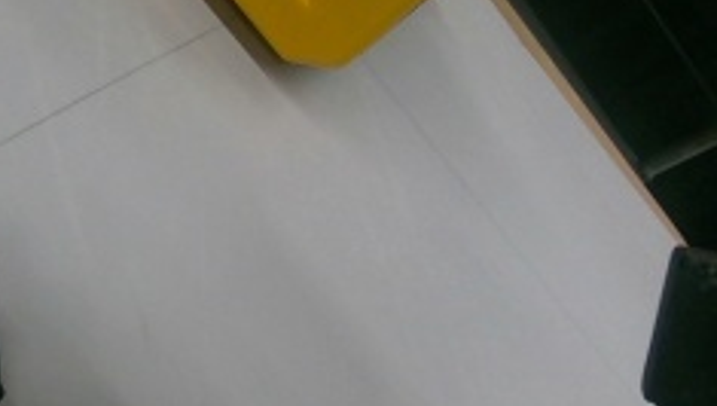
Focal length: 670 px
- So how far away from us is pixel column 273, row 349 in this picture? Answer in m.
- approx. 0.135 metres
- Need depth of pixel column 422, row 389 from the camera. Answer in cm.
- approx. 16.4 centimetres
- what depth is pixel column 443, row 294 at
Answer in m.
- approx. 0.191 metres
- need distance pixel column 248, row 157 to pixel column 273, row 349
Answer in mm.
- approx. 48 millimetres
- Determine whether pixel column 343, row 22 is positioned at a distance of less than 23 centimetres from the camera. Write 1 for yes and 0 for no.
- 1
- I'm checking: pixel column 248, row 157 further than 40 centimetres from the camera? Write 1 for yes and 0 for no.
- 0
